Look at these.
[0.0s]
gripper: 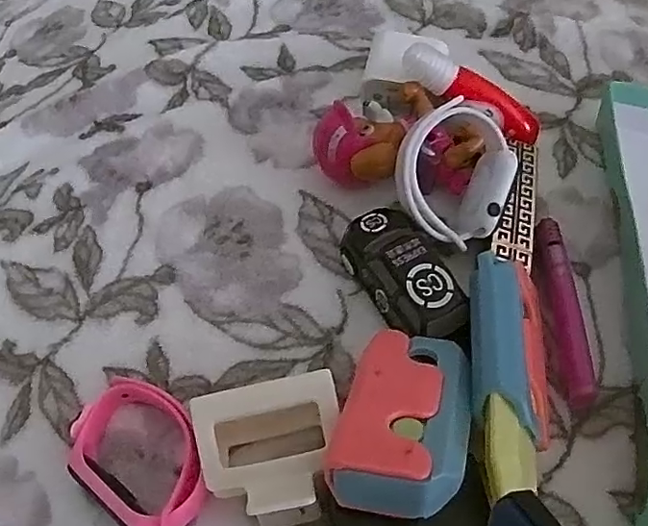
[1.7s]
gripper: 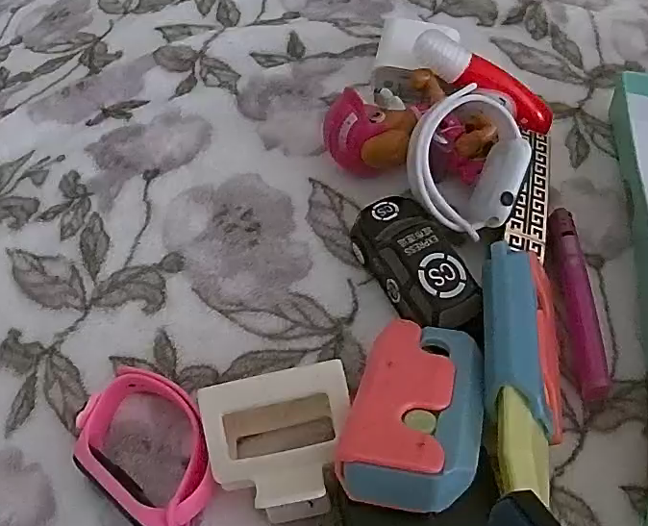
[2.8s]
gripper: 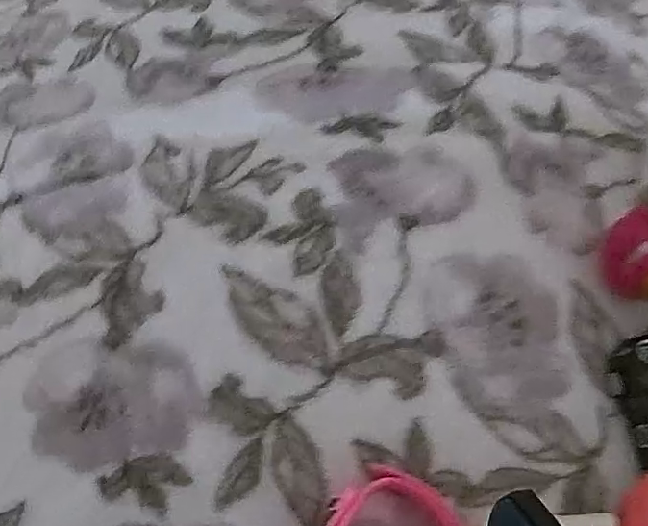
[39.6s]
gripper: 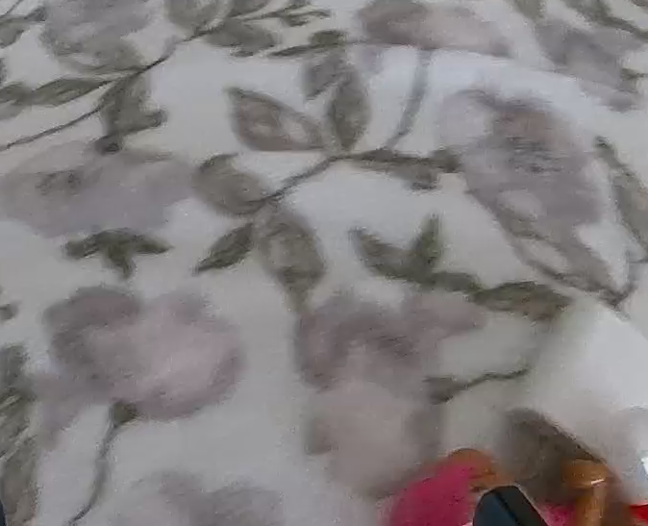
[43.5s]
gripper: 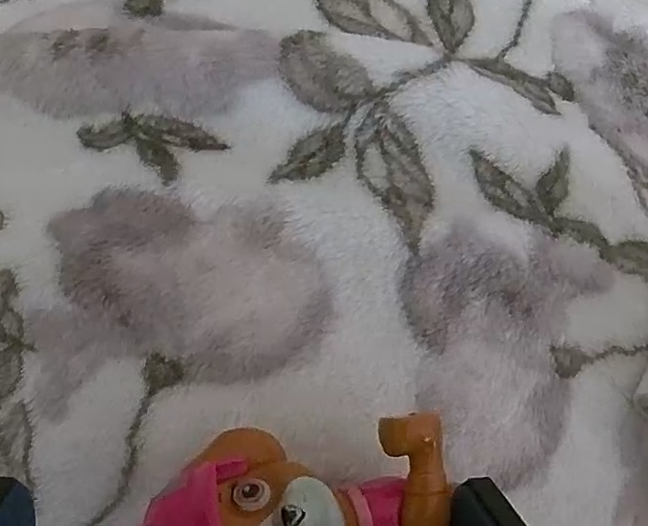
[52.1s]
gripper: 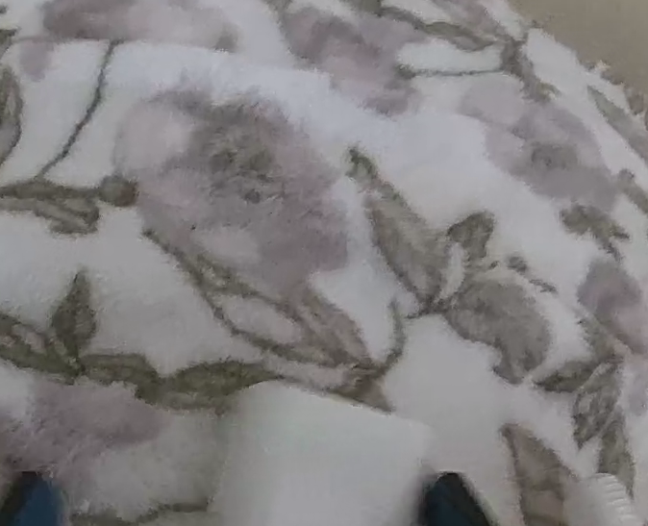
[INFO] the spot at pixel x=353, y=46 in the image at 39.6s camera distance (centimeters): 24.3
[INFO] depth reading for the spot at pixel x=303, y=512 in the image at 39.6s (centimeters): 16.8
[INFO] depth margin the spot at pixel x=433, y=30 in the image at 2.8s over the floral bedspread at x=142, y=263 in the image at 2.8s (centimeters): 8.0
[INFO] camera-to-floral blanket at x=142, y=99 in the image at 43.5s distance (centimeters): 14.5
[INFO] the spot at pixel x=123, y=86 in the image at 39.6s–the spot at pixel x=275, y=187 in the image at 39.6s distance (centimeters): 8.9
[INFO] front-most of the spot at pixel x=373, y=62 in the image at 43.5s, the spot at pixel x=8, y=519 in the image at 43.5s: spot at pixel x=8, y=519 in the image at 43.5s
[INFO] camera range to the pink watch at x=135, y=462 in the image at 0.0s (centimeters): 21.6
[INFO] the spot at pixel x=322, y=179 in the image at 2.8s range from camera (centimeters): 27.1
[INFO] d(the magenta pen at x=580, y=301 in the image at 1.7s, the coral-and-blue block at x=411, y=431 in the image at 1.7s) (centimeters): 10.2
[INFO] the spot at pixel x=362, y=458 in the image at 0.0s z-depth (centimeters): 16.5
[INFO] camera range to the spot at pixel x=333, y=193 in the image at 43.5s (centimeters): 14.8
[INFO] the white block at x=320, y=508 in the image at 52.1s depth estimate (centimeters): 10.3
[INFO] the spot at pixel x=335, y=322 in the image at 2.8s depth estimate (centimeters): 24.2
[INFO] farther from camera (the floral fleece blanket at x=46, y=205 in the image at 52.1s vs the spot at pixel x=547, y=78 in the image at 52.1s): spot at pixel x=547, y=78 in the image at 52.1s
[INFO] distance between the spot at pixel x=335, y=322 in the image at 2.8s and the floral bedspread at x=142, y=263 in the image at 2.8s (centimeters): 8.9
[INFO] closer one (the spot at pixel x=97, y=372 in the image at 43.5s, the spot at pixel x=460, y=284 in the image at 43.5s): spot at pixel x=97, y=372 in the image at 43.5s
